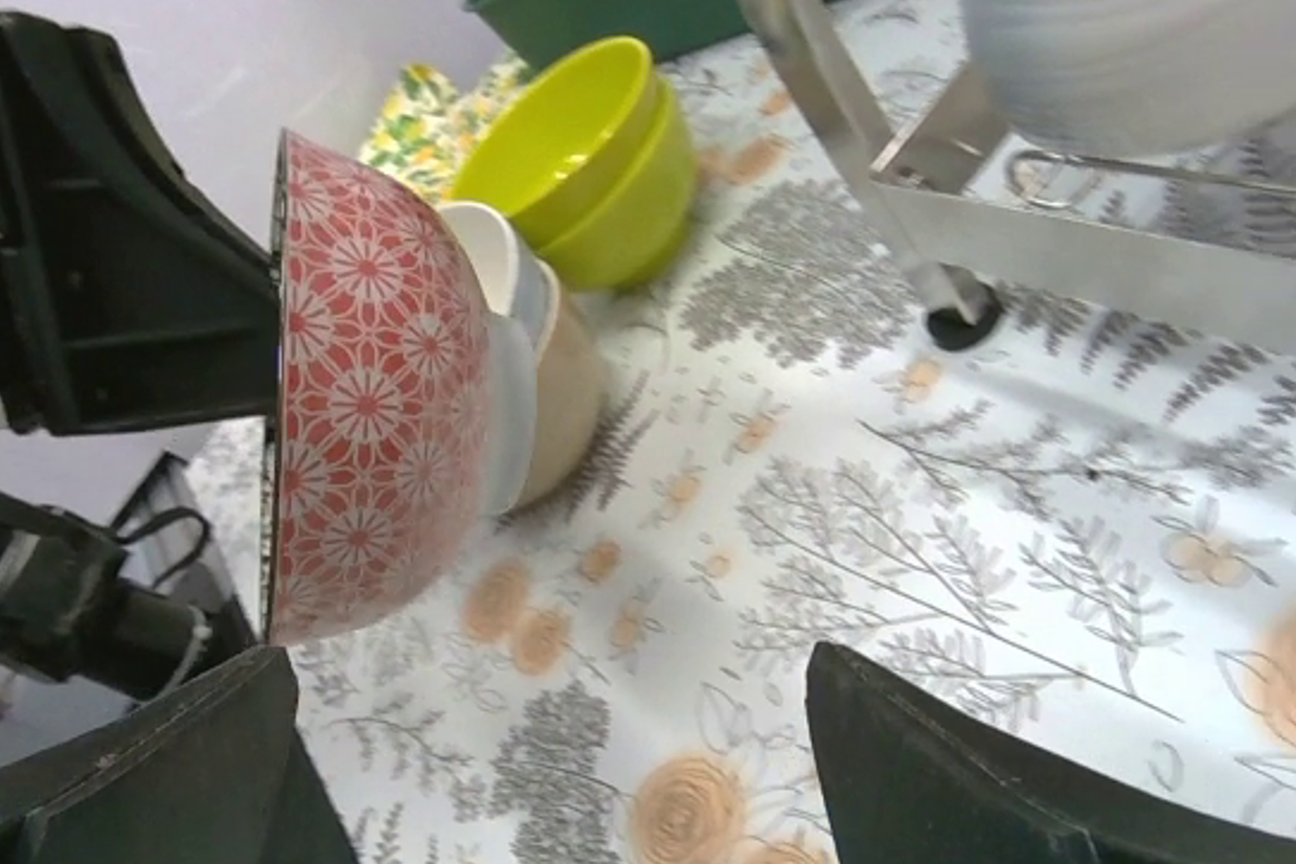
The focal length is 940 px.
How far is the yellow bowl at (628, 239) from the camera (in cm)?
40.2
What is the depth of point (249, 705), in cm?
12.8
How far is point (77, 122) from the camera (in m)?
0.222
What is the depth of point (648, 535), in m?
0.358
